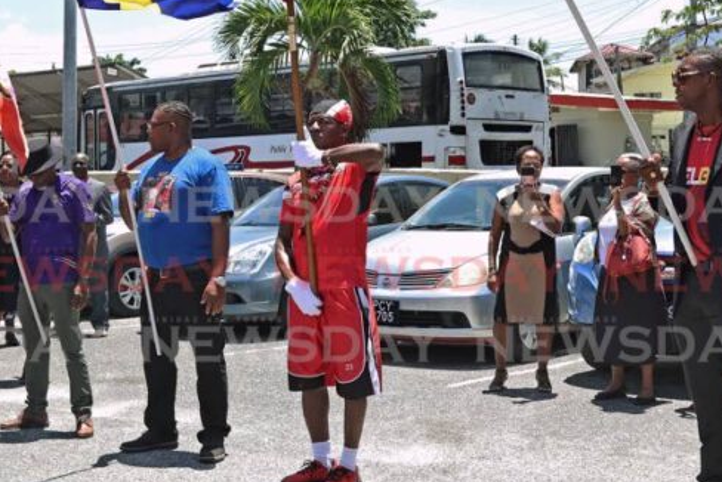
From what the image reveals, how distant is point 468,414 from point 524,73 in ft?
51.2

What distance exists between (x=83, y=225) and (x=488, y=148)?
15.2 metres

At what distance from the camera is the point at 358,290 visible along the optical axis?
6.26 m

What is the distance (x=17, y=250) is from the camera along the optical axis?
771 cm

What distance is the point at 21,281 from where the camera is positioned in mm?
8790

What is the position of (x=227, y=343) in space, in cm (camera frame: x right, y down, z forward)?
(-124, 95, 1218)

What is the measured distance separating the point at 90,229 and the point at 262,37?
49.8 ft

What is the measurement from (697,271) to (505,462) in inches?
84.6

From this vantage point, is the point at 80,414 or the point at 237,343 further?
the point at 237,343

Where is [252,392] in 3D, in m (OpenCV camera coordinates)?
(-0.76, 1.05, 9.23)

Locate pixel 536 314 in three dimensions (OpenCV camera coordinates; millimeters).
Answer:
(1213, 502, 9109)

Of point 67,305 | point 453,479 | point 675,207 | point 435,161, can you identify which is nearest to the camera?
point 675,207

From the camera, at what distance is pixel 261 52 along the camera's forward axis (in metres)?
22.7

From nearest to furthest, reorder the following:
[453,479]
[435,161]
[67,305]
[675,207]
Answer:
[675,207], [453,479], [67,305], [435,161]

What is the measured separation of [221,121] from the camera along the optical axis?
991 inches

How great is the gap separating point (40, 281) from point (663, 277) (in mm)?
4152

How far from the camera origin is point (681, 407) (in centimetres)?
857

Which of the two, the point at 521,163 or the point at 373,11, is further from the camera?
the point at 373,11

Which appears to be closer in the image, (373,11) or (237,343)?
(237,343)

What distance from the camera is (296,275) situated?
20.7 feet

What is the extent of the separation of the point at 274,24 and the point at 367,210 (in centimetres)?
1661

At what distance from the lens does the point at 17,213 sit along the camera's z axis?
799cm

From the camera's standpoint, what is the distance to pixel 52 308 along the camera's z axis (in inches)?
309
